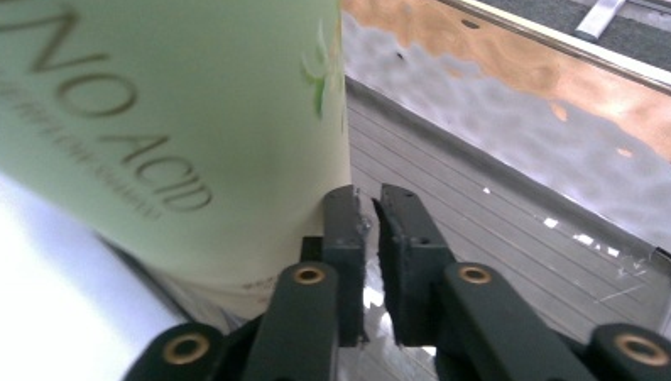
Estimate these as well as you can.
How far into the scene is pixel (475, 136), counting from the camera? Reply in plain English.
The distance between the camera and pixel (475, 136) comes out to 19.8 centimetres.

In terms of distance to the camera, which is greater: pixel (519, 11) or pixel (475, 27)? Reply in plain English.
Of pixel (519, 11) and pixel (475, 27), the one sitting further away is pixel (519, 11).

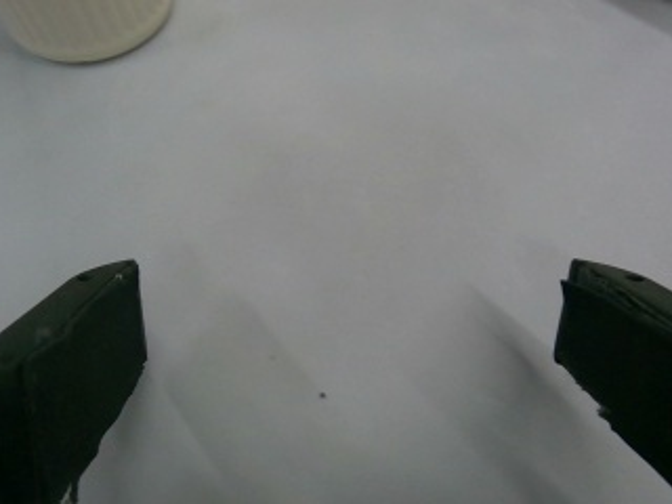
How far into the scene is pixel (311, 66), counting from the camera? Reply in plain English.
The distance between the camera and pixel (311, 66) comes out to 14.4 centimetres.

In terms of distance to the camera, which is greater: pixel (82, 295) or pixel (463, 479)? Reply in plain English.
Of pixel (82, 295) and pixel (463, 479), the one sitting further away is pixel (463, 479).

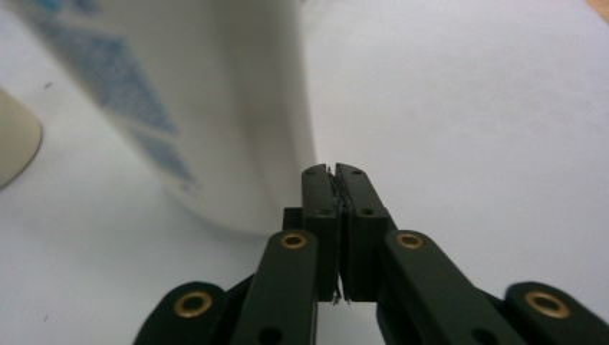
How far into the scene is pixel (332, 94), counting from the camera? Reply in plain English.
The distance between the camera and pixel (332, 94) comes out to 21.3 centimetres.

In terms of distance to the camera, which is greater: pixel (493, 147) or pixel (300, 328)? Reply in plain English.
Of pixel (493, 147) and pixel (300, 328), the one sitting further away is pixel (493, 147).

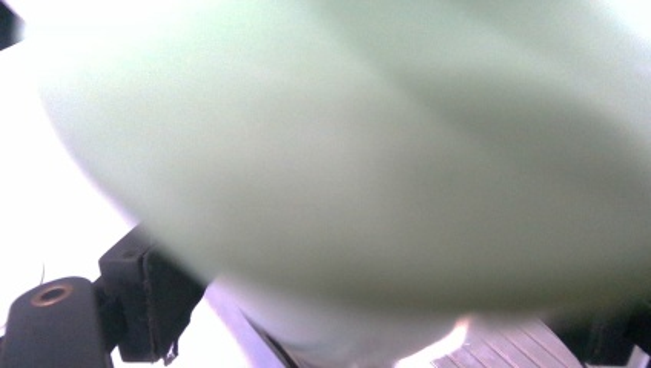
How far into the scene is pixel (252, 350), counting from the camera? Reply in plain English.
The distance between the camera and pixel (252, 350) comes out to 18.2 centimetres.

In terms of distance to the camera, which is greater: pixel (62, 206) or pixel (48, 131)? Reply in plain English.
Of pixel (62, 206) and pixel (48, 131), the one sitting further away is pixel (48, 131).

